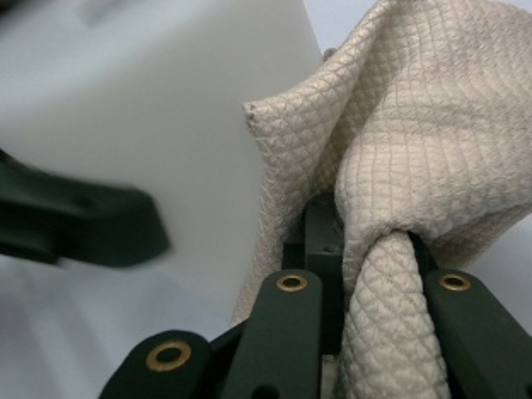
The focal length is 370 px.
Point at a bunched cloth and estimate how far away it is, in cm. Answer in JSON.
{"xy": [435, 154], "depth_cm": 8.7}
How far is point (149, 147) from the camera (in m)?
0.101
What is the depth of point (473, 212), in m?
0.084
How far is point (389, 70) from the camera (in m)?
0.098
